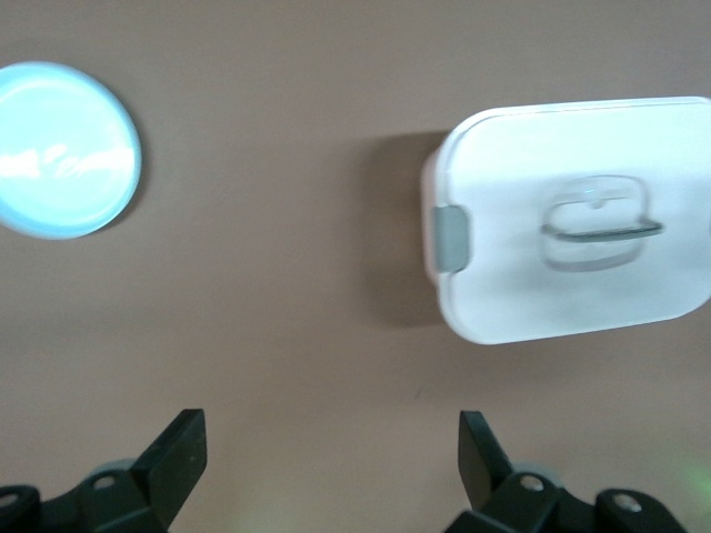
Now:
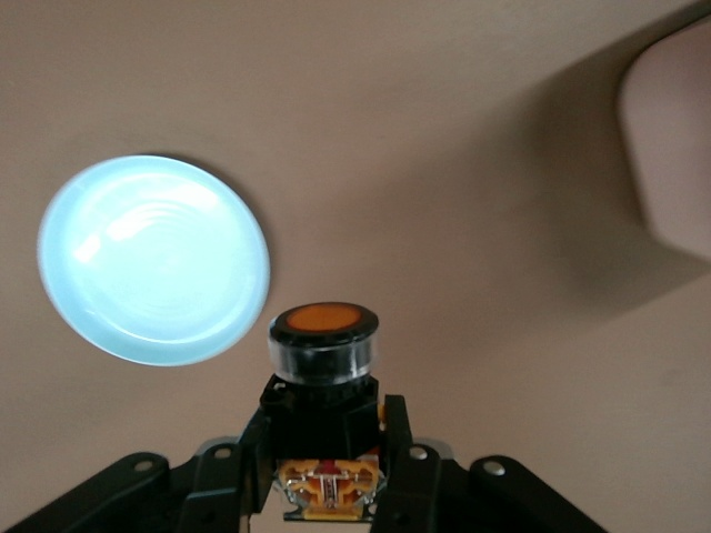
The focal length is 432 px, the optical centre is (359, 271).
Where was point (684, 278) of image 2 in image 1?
hidden
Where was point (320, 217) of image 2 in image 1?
[191, 169]
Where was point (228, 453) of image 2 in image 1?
on the gripper
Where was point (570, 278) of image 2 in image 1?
[364, 285]
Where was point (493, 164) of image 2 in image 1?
[329, 180]
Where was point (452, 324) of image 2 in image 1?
[266, 287]
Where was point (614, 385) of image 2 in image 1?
[379, 384]
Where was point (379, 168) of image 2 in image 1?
[245, 151]
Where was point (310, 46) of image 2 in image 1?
[223, 50]
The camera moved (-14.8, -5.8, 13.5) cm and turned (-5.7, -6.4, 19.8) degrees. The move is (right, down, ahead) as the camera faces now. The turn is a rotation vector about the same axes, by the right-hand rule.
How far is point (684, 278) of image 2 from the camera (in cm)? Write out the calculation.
In image 1: hidden, so can't triangulate
Depth ≈ 45.2 cm
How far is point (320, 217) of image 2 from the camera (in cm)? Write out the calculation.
In image 1: (191, 169)
Lens distortion: small
With the camera's turn undone = (191, 169) rotated by (5.7, 6.4, -19.8) degrees = (210, 183)
Shift in x = 210 − 320 = -110 px
Pixels from centre = 210 − 359 = -149 px
Depth = (focal length × move right − pixels from centre × move ahead) ÷ shift = (432 × (-14.8) − (-149) × 13.5) ÷ (-110) = (-6393.6 − (-2011.5)) ÷ (-110) = -4382.1 ÷ (-110) = 39.8 cm
